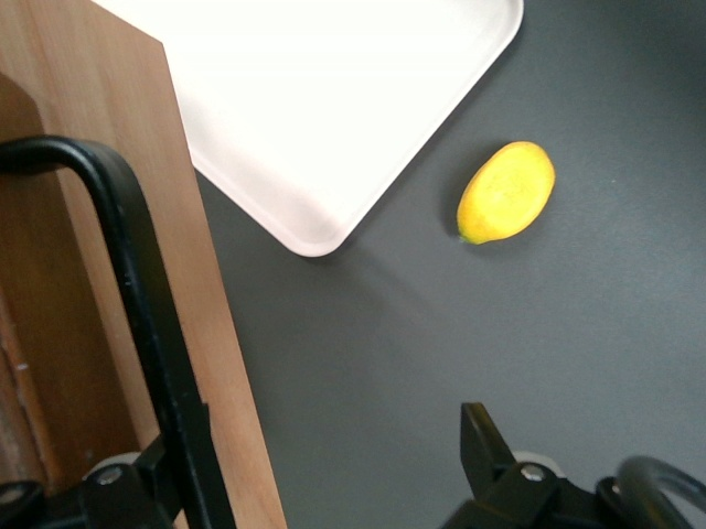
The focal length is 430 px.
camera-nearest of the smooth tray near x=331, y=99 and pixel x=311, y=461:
the smooth tray near x=331, y=99
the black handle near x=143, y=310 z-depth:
4.2 inches
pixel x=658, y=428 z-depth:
14.4 inches
